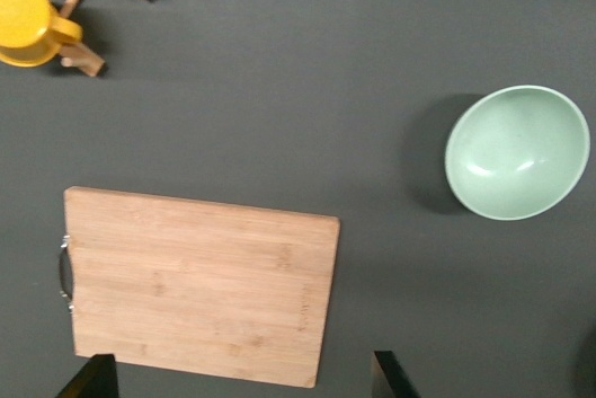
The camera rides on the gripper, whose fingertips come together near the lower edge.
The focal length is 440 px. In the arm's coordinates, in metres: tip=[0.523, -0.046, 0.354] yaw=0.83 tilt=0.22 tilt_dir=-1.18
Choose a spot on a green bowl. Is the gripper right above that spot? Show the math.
Green bowl: at (516, 149)
Spot straight below the gripper: (293, 181)
Error right in the image ≈ 0.240 m
Error up in the image ≈ 0.037 m
Image right, in the arm's axes = (cos(yaw), sin(yaw)) = (cos(0.83), sin(0.83)) = (0.675, 0.738)
Image up, in the arm's axes = (-sin(yaw), cos(yaw)) = (-0.738, 0.675)
Move = error right * image right + error up * image up = 0.240 * (0.675, 0.738) + 0.037 * (-0.738, 0.675) = (0.135, 0.202) m
New position = tip + move = (0.523, -0.046) + (0.135, 0.202) = (0.658, 0.156) m
Distance to move = sqrt(0.135^2 + 0.202^2) = 0.243 m
Lined up (within 0.02 m)? 0.243 >= 0.02, so no
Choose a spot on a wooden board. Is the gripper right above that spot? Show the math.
Wooden board: at (194, 286)
Spot straight below the gripper: (293, 181)
Error right in the image ≈ -0.125 m
Error up in the image ≈ -0.132 m
Image right, in the arm's axes = (cos(yaw), sin(yaw)) = (cos(0.83), sin(0.83)) = (0.675, 0.738)
Image up, in the arm's axes = (-sin(yaw), cos(yaw)) = (-0.738, 0.675)
Move = error right * image right + error up * image up = -0.125 * (0.675, 0.738) + (-0.132) * (-0.738, 0.675) = (0.013, -0.181) m
New position = tip + move = (0.523, -0.046) + (0.013, -0.181) = (0.536, -0.227) m
Distance to move = sqrt(0.013^2 + (-0.181)^2) = 0.181 m
Lined up (within 0.02 m)? 0.181 >= 0.02, so no
